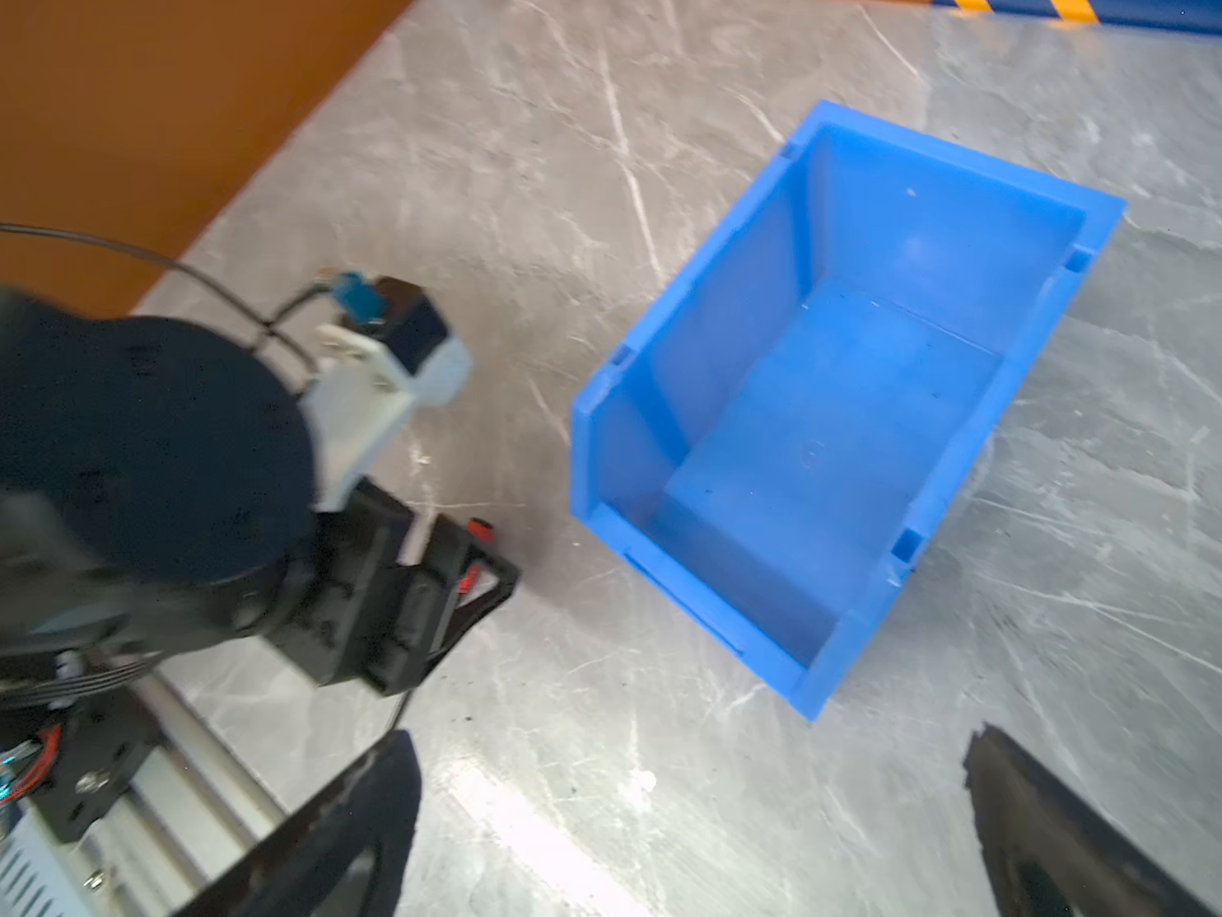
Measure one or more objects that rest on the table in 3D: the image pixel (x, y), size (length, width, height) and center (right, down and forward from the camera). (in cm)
- blue plastic bin: [783, 436], [23.2, 14.9, 11.2], [10.6, -2.6, 27.0] cm

